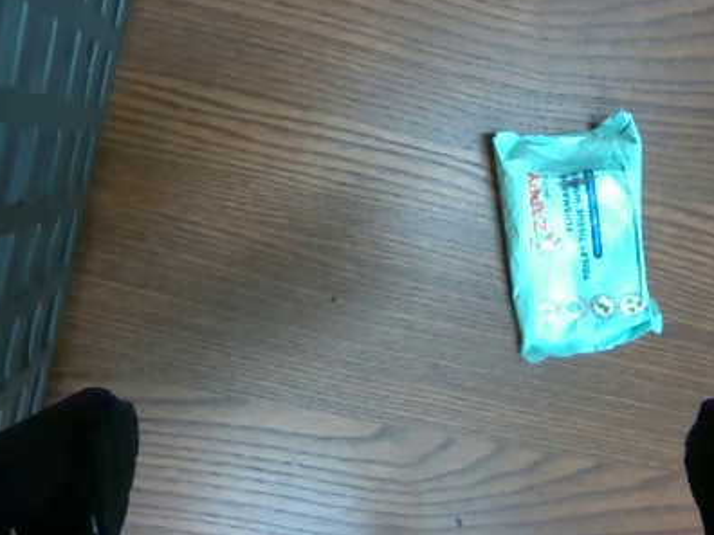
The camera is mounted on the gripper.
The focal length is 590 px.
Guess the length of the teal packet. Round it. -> Roughly 12 centimetres.
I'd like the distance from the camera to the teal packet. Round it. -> Roughly 31 centimetres.
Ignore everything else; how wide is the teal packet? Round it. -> Roughly 7 centimetres.
